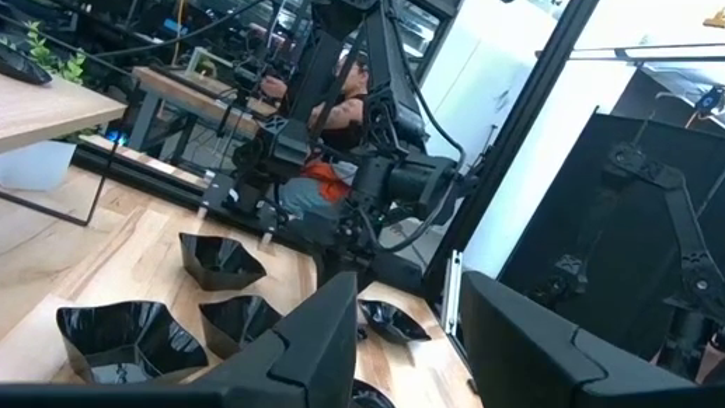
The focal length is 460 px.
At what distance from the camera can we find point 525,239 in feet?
10.41

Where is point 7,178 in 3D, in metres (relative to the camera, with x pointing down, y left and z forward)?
(-0.030, 0.419, 0.540)

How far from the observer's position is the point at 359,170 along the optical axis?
51.3 cm

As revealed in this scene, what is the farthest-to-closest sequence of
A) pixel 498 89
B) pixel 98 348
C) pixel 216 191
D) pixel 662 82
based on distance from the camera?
pixel 498 89 → pixel 662 82 → pixel 216 191 → pixel 98 348

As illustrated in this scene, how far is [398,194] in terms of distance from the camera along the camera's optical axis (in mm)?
497

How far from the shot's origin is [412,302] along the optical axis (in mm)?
796

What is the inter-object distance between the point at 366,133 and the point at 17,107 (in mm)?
319

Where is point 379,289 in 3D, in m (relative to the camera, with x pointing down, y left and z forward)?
(0.147, -0.030, 0.780)

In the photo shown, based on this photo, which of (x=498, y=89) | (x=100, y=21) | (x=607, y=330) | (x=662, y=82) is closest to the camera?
(x=607, y=330)

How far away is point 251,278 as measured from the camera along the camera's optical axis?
0.55 metres

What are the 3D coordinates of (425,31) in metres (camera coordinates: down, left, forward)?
(-1.664, -0.614, 4.419)

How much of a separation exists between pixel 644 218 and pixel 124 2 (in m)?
4.10

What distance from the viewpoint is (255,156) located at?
70.7 centimetres

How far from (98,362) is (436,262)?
590mm

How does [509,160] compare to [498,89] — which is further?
[498,89]

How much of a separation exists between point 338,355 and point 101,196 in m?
0.66

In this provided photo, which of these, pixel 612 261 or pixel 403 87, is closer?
pixel 403 87

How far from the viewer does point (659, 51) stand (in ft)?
10.30

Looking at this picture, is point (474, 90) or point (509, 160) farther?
point (474, 90)

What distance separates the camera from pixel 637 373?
59mm

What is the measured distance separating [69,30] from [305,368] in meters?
4.79

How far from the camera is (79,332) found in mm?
340

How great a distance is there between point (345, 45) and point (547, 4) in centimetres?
422.4
